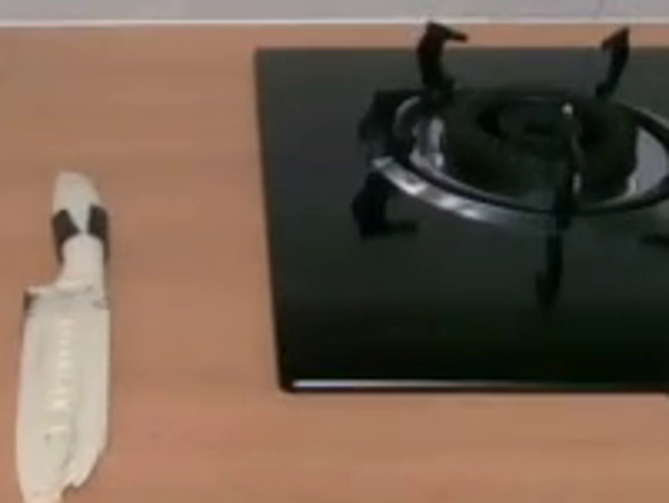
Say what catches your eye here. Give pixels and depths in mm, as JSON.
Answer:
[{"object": "knife", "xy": [68, 378], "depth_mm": 498}]

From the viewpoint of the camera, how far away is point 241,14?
35.61 inches

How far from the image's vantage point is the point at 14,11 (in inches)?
34.19

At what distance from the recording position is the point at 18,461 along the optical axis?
0.461 m

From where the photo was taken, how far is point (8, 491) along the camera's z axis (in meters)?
0.453

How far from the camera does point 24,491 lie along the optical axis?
447 mm

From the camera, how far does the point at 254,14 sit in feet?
2.974
